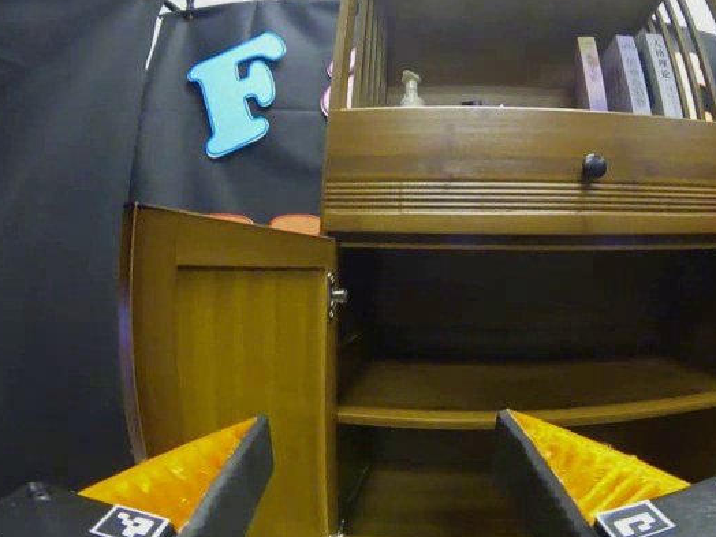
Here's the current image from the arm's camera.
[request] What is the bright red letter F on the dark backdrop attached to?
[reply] The letter F is light blue, not red; it's on the dark fabric.
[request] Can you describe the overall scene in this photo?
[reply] A gripper with two orange-lined fingers faces a brown wooden cabinet with its left door open, showing empty-looking shelf space inside. Above the drawer, a bottle with a pump top and some books stand on an upper shelf. Dark fabric hangs behind the cabinet, with a light blue letter on it.
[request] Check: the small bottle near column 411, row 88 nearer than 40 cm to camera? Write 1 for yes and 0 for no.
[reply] 0
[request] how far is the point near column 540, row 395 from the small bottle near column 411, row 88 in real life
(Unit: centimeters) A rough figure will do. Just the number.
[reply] 62
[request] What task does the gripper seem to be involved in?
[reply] Possibly opening or closing a cabinet door.
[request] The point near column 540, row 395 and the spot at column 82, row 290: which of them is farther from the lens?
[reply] spot at column 82, row 290
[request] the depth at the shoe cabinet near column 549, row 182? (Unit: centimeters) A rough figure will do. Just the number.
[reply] 38
